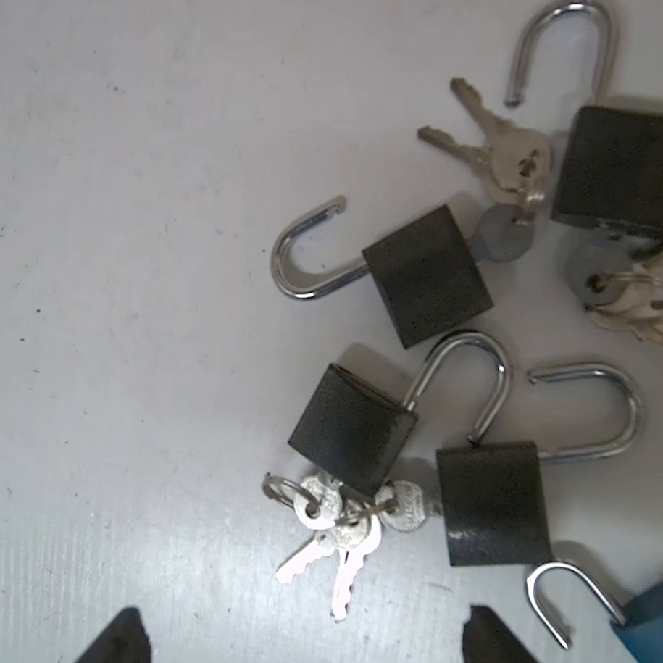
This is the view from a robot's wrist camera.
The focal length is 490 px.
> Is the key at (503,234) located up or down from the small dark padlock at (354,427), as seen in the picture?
up
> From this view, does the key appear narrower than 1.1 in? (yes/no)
Yes.
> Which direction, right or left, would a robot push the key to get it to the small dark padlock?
left
